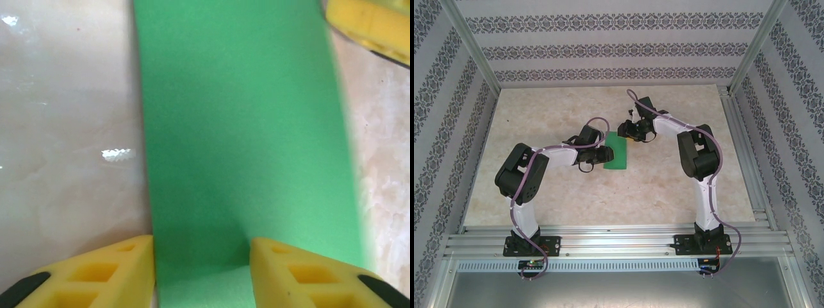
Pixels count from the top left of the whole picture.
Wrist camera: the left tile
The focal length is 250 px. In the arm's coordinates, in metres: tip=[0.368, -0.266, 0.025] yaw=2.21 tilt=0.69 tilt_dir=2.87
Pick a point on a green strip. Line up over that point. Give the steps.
Green strip: pixel (243, 128)
Where the gripper would land: (192, 241)
Error right in the picture ≈ 0.026 m
Error up in the picture ≈ 0.045 m
Picture right, in the arm's axes = (cos(yaw), sin(yaw)) = (cos(2.21), sin(2.21)) = (-0.597, 0.803)
Picture up, in the arm's axes = (-sin(yaw), cos(yaw)) = (-0.803, -0.597)
Move = error right × picture right + error up × picture up = 0.026 × (-0.597, 0.803) + 0.045 × (-0.803, -0.597) = (-0.052, -0.006) m
Goal = tip + move = (0.368, -0.266) + (-0.052, -0.006) = (0.316, -0.272) m
Length of the move = √((-0.052)² + (-0.006)²) = 0.052 m
Already lined up (within 0.02 m)? 0.052 ≥ 0.02, so no
